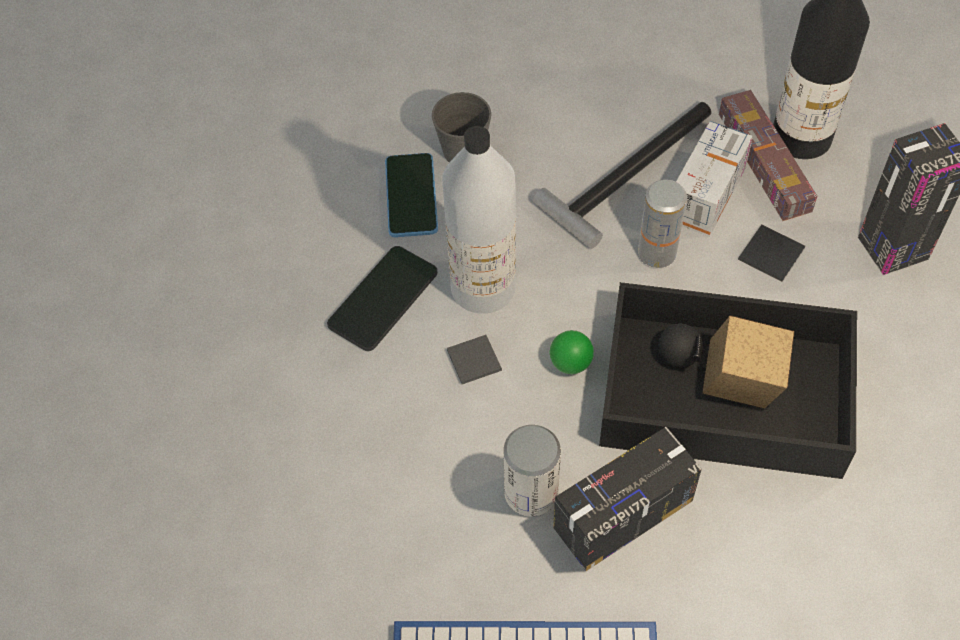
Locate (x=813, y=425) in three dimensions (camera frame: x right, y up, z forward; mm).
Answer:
(419, -133, 1597)

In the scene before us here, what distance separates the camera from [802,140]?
179.8 centimetres

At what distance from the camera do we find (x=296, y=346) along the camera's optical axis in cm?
168.3

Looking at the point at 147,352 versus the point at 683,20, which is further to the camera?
the point at 683,20

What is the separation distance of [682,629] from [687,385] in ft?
1.057

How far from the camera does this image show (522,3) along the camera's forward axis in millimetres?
2014

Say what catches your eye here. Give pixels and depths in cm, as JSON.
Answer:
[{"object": "ball", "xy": [678, 345], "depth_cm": 160.4}, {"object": "phone", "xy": [382, 298], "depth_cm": 171.0}]

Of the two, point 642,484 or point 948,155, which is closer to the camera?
point 642,484

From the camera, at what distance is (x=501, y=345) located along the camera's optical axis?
167.5 cm

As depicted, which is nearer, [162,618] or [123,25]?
[162,618]

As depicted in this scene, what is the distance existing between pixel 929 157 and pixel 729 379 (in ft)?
1.217

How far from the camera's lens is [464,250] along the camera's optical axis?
1.588 metres

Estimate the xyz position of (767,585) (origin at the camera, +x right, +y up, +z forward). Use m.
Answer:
(0.337, -0.311, 1.490)

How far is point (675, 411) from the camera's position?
5.291ft

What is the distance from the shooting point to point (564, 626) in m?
1.455

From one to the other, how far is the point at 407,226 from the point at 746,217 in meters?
0.474

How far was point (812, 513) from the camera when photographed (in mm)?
1537

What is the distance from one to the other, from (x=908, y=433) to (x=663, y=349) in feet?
1.055
